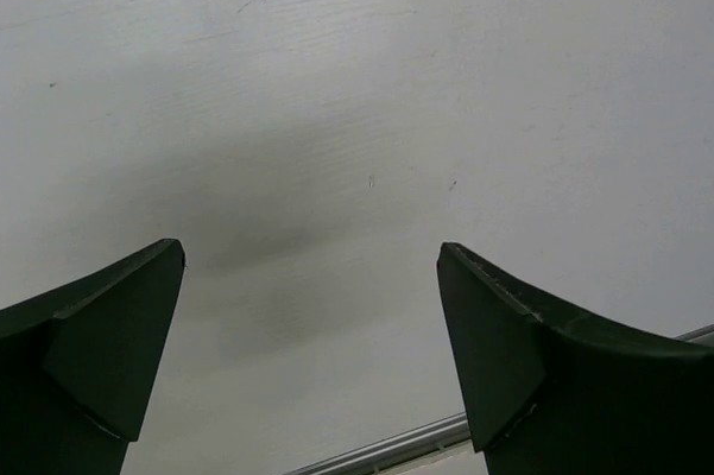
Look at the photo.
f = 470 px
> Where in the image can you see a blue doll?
I'd need a view that shows the blue doll, and this one doesn't.
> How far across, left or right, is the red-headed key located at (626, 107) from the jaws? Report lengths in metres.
This image doesn't seem to have a red-headed key in it.
